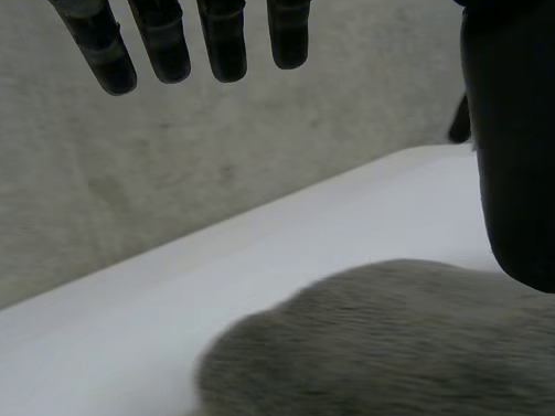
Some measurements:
quick check: pixel (132,294) or pixel (88,406) closer to cam?

pixel (88,406)

Determine whether pixel (28,132) or pixel (455,81) is closer to the camera.

pixel (28,132)

So how far away from us is pixel (174,215) in this picture? Answer in centimetres. Just the number.

66.7

Please report the distance between the lens and pixel (20,276). Answer in centimetres. Just the number.

56.3

Need depth of pixel (29,150) from the camera. Answer in centimetres. Just the number.

55.8

Report the point-to-point distance between pixel (174,215) and pixel (132,294). Answer in centimetres. Just the number.

19.0

